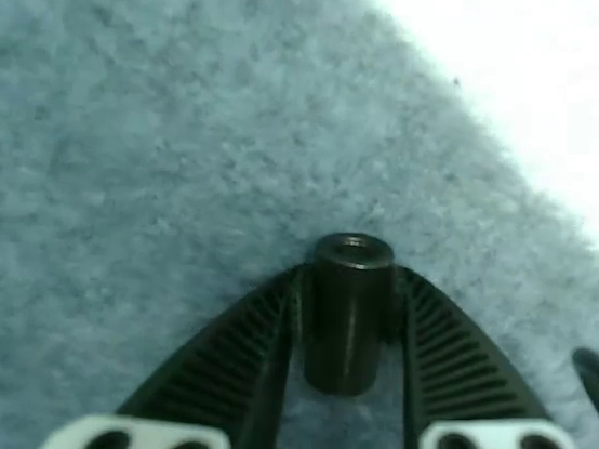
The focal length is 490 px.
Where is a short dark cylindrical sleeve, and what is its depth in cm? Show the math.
Pixel: (347, 320)
Edge pixels: (337, 395), (355, 235)
Size in pixels = √((355 - 337)² + (395 - 235)²) = 161 px
True size ≈ 3.6 cm
Distance from the camera = focal length × true size / size in pixels = 490 × 3.6 / 161 = 11.0 cm
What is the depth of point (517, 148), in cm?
10.3
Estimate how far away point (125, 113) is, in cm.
10.1
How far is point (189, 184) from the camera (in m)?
0.11
